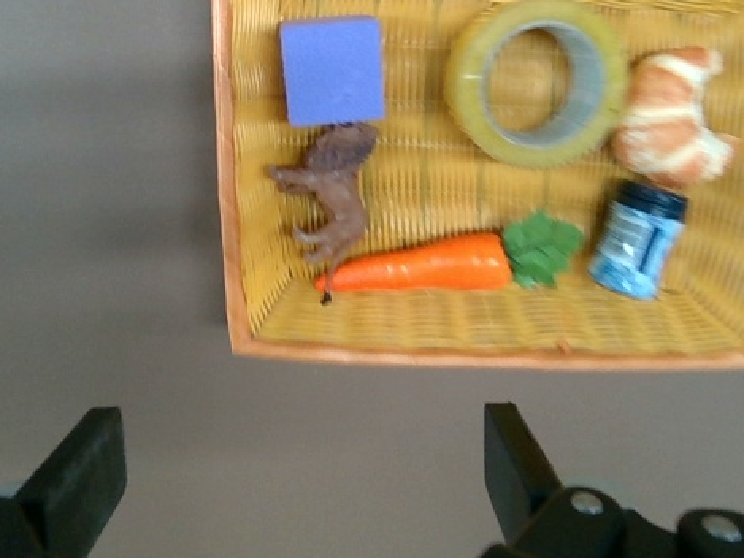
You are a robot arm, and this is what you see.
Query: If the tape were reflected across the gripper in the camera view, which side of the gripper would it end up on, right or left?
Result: left
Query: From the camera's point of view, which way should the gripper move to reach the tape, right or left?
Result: right
